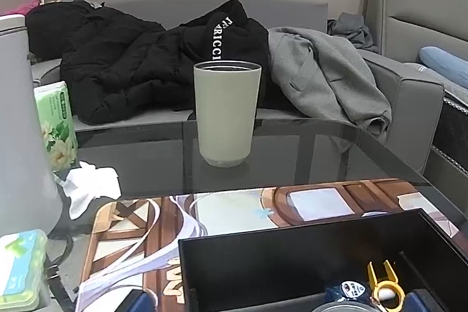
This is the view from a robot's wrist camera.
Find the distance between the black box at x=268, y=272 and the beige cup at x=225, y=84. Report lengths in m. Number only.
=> 0.235
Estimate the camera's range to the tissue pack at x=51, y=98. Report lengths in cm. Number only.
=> 30.9
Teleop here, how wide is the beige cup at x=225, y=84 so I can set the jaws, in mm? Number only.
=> 75
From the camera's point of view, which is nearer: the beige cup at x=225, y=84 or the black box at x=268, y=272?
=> black box
